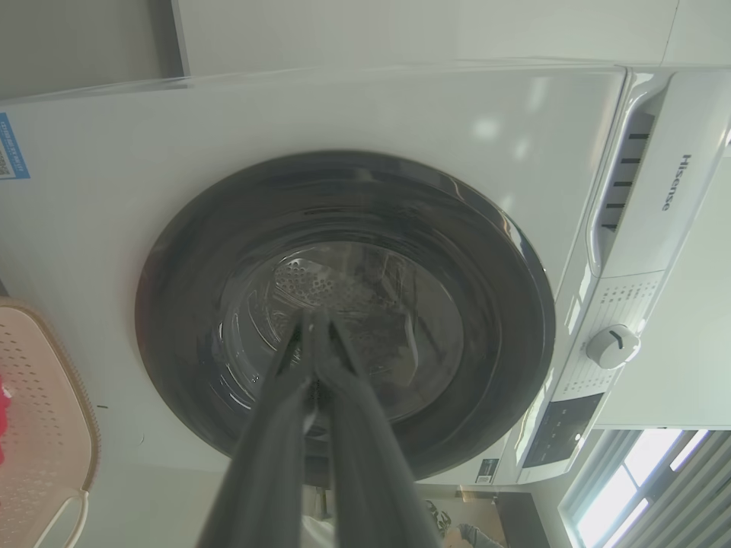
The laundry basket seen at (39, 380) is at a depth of 16.7 inches.
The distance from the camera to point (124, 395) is 21.5 inches.
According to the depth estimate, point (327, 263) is 17.8 inches from the camera.
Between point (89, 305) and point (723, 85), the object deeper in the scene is point (89, 305).
